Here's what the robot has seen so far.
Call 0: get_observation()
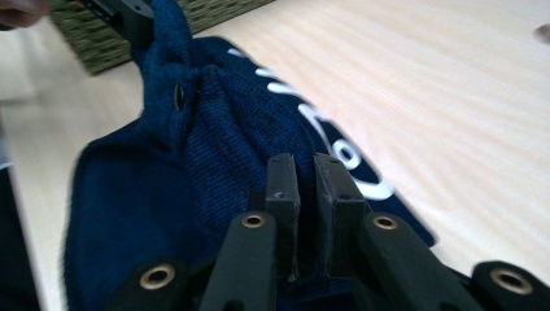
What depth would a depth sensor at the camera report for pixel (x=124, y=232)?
17.1 cm.
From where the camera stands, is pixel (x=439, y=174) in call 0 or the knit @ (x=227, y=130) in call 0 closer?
The knit @ (x=227, y=130) in call 0.
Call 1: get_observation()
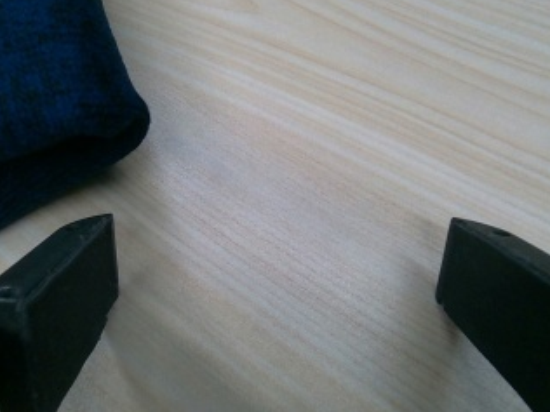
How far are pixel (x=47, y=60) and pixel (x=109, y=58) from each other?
2.4 cm.
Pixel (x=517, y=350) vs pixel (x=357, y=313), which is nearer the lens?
Pixel (x=517, y=350).
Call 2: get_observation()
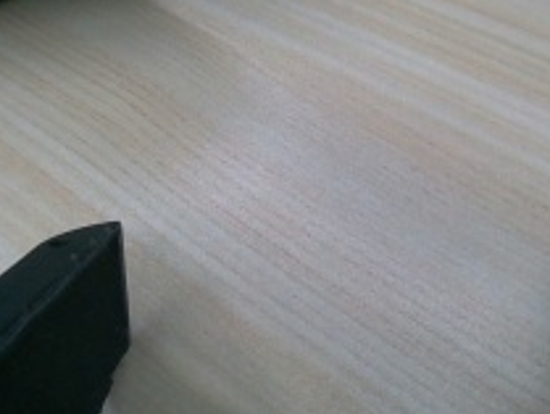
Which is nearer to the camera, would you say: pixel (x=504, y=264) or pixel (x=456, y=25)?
Pixel (x=504, y=264).
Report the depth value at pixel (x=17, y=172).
12.2 cm.
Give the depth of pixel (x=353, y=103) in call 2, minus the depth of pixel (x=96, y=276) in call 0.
-3.1 cm.
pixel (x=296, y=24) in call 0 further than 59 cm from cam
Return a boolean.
False
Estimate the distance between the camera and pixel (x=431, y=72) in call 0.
28.0 cm.
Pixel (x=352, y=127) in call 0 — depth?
24.1 cm.
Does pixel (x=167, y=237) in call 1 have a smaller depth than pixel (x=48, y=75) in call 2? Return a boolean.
True
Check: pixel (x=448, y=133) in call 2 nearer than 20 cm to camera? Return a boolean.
True
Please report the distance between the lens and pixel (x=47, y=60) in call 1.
10.8 cm.
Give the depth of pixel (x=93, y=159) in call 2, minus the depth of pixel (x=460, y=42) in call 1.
-3.3 cm.
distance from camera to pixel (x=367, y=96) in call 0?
26.3 cm.
